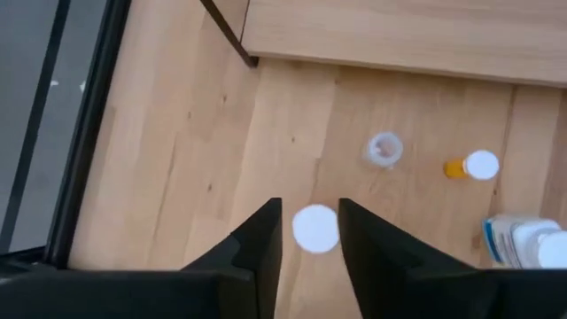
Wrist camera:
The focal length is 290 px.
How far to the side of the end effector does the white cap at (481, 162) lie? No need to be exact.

0.16 m right or so.

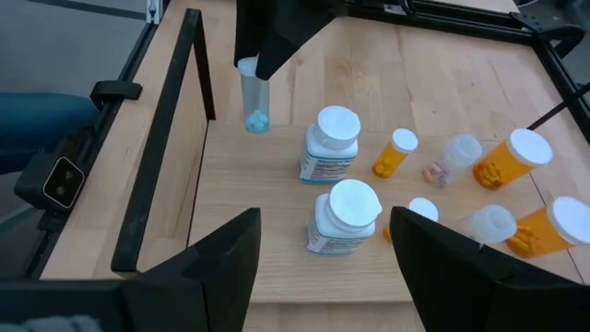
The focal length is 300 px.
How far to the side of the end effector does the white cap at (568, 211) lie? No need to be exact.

0.24 m right or so.

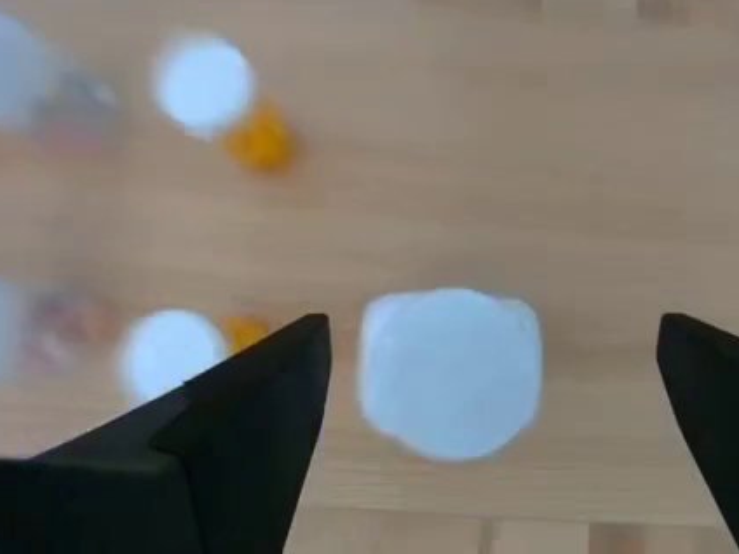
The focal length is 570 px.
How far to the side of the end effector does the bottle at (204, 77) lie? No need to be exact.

0.07 m left or so.

